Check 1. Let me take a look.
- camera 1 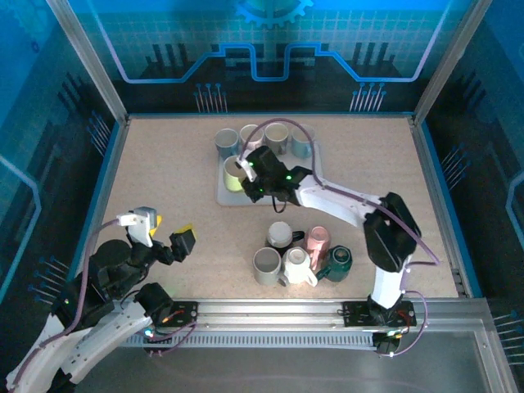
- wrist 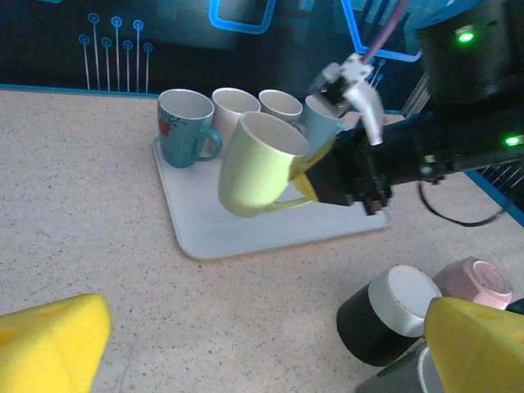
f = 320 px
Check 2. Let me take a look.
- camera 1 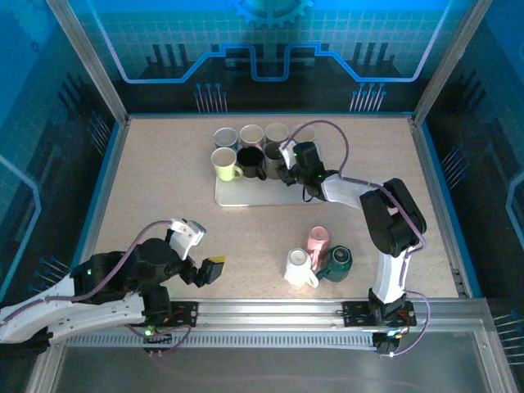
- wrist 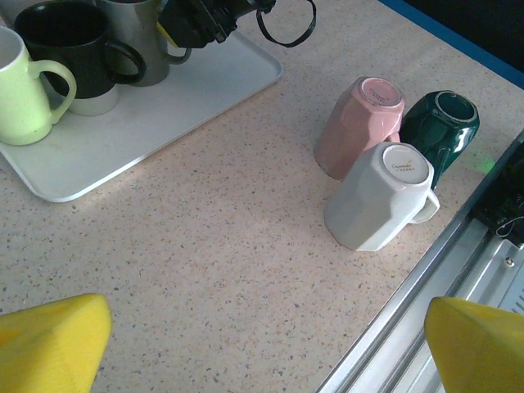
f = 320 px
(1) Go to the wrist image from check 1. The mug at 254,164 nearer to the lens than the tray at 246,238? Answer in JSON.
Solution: {"result": true}
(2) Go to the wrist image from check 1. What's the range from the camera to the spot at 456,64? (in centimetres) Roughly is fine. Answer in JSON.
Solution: {"result_cm": 22}
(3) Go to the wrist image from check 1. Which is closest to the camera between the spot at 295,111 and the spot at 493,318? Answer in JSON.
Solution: {"result": "spot at 493,318"}
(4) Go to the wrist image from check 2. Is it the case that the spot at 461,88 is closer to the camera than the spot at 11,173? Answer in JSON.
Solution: {"result": false}
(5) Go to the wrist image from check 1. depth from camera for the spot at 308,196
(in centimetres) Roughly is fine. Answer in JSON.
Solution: {"result_cm": 33}
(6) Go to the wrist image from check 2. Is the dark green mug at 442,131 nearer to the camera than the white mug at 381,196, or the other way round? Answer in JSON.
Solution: {"result": "white mug"}
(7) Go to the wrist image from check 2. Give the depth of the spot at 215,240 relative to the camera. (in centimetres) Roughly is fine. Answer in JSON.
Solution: {"result_cm": 34}
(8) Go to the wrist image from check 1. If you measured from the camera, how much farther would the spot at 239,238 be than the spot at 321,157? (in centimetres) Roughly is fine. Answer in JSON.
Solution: {"result_cm": 15}
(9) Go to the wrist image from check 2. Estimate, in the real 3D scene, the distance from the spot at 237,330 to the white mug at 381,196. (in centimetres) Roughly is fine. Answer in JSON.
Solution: {"result_cm": 18}
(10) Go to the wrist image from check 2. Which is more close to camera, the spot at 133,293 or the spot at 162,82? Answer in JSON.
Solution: {"result": "spot at 133,293"}
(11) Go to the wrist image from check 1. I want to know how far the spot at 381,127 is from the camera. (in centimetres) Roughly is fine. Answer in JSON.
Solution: {"result_cm": 28}
